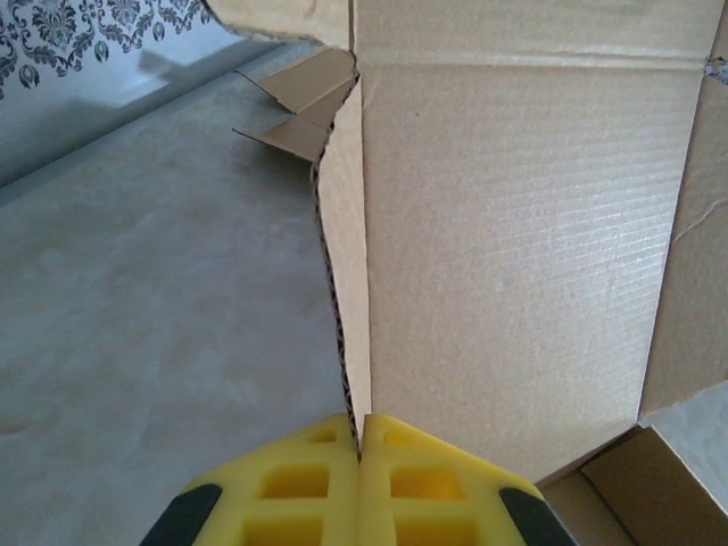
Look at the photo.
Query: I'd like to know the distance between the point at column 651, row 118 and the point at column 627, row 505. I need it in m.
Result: Approximately 0.20 metres.
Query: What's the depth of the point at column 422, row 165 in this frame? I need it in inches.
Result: The depth is 4 inches.
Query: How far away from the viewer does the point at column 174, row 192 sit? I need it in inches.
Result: Roughly 12 inches from the viewpoint.
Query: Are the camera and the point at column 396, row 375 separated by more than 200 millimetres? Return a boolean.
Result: False
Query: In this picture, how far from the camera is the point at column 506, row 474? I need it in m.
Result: About 0.07 metres.
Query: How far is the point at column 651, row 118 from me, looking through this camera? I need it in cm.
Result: Close to 14 centimetres.
